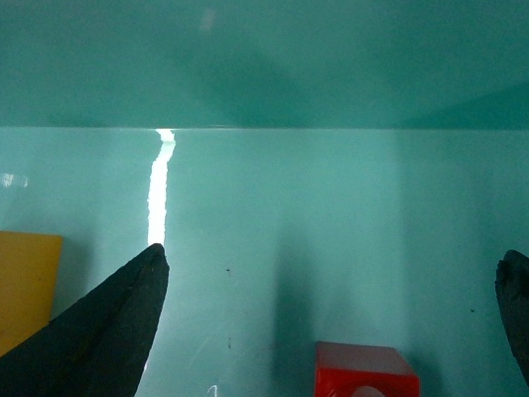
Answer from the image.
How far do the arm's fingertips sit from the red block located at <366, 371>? 0.040 m
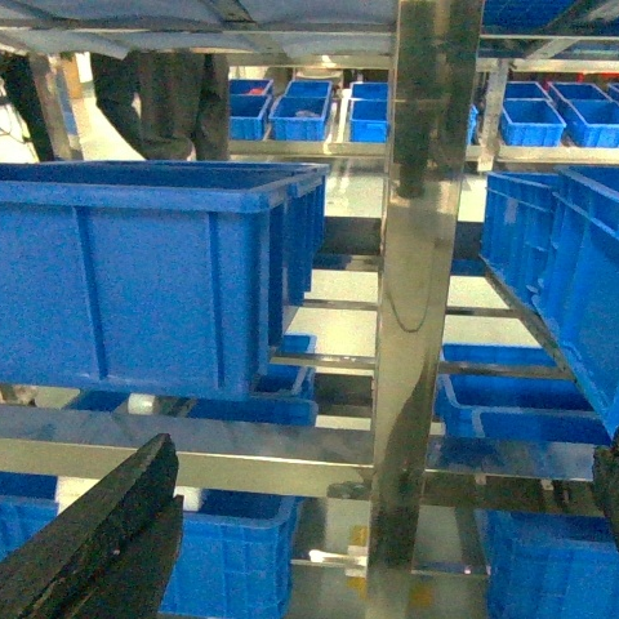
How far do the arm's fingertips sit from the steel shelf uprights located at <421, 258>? 0.214 m
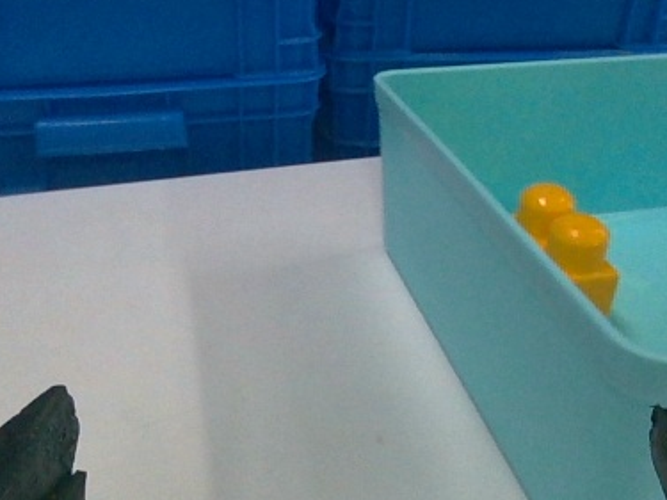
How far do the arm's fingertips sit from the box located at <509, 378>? 0.179 m
